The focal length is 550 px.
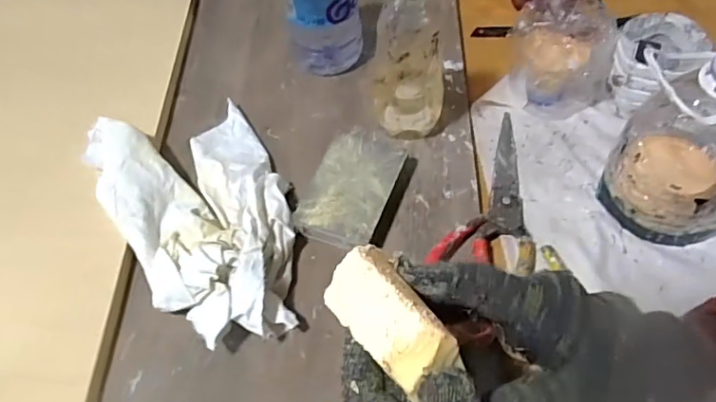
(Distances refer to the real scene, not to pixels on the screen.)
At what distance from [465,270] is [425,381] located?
6.2 cm

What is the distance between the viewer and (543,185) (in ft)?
1.609

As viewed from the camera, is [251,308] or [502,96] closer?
[251,308]

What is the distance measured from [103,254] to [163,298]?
82mm

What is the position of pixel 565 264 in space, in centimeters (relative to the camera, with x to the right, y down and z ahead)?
(16.5, 5.0, 43.8)

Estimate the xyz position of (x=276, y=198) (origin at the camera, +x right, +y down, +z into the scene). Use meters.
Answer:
(-0.067, -0.002, 0.455)

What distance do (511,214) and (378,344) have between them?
24.6 centimetres

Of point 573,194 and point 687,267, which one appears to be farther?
point 573,194

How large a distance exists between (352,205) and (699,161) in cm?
27.6

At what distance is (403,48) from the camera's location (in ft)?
1.393

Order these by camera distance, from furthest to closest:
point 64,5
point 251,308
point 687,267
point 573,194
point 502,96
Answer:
point 64,5 → point 502,96 → point 573,194 → point 687,267 → point 251,308

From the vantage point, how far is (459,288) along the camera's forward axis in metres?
0.269

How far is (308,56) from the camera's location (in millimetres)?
574

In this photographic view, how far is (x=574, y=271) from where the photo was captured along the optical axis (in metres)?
0.436

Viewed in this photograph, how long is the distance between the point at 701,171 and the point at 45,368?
0.522 meters

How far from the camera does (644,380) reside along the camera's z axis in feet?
0.838

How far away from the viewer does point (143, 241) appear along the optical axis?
0.444 m

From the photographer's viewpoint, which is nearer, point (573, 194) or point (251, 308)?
point (251, 308)

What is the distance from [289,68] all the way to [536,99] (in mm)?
249

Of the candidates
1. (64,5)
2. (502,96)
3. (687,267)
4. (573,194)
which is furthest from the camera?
(64,5)

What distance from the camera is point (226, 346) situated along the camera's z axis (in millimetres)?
419

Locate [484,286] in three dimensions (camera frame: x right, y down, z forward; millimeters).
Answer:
(61, 42, 267)

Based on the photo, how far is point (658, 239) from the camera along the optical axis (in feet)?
1.458
